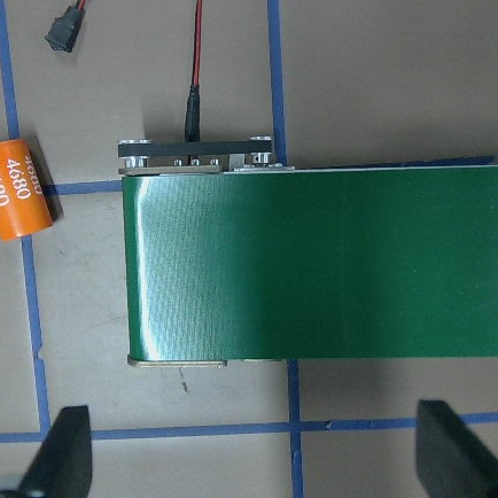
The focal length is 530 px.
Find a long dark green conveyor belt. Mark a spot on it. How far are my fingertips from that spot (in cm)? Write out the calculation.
Where the fingertips would meet: at (248, 415), depth: about 16.0 cm
Long dark green conveyor belt: at (442, 262), depth: about 40.7 cm
Forward = object depth - fingertip depth = 40.7 - 16.0 = 24.7 cm
Right of the fingertips: about 16.7 cm
Down from the fingertips: about -2.9 cm
Total distance = sqrt(forward^2 + right^2 + down^2) = sqrt(24.7^2 + 16.7^2 + (-2.9)^2) = 30.0 cm
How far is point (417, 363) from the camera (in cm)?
49.4
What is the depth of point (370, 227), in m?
0.41
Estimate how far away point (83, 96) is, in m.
0.48
